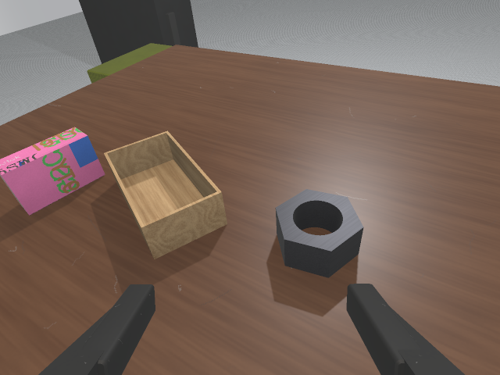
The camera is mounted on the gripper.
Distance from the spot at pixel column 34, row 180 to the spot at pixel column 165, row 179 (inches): 3
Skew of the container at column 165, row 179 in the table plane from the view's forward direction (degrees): 27
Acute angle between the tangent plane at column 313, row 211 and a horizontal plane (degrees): 90
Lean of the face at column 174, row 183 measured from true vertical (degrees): 90
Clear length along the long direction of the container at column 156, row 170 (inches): 3
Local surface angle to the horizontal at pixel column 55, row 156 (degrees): 90
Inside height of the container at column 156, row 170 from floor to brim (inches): 1
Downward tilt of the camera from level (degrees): 39
